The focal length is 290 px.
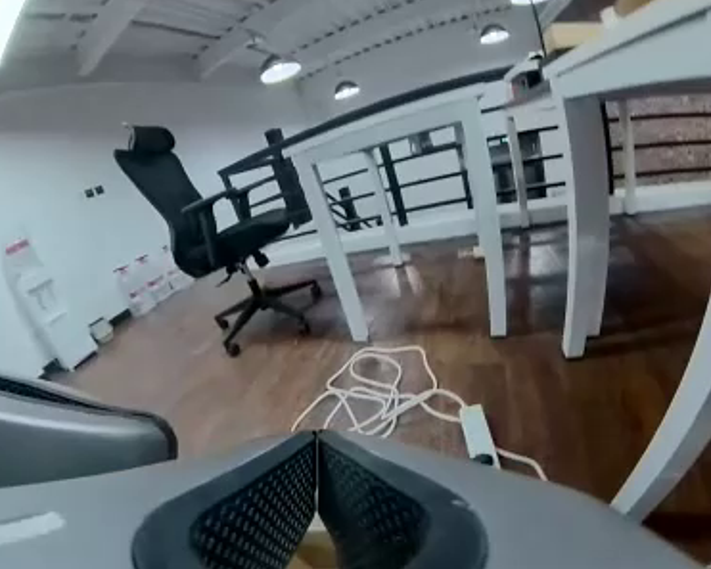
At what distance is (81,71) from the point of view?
1744 mm

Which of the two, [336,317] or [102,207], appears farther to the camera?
[102,207]

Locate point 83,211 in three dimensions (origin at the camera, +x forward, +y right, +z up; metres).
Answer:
(2.056, -2.636, 0.740)

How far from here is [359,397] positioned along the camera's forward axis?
854 mm

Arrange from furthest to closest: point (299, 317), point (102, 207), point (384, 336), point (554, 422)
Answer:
point (102, 207) > point (299, 317) > point (384, 336) > point (554, 422)

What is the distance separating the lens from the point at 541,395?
67.2cm

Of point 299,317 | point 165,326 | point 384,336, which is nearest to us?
point 384,336

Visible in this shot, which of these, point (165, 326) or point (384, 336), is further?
point (165, 326)

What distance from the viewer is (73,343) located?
1.66 meters

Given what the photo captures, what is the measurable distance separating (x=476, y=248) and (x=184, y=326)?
1936 millimetres

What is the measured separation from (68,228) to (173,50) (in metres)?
2.72

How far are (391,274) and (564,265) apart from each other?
862mm

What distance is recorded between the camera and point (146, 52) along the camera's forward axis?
242.8 centimetres

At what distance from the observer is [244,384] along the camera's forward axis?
3.492ft

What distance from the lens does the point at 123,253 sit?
96.11 inches

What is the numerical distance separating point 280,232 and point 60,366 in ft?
7.98

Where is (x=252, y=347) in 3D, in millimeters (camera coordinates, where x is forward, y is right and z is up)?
(1312, -495, -308)

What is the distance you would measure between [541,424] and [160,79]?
463.6 centimetres

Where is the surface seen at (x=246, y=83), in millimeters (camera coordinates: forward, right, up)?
(4190, -1803, 3529)

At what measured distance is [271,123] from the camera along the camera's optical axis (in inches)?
187.44

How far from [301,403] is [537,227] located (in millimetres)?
1677

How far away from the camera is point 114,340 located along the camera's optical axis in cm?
200.5
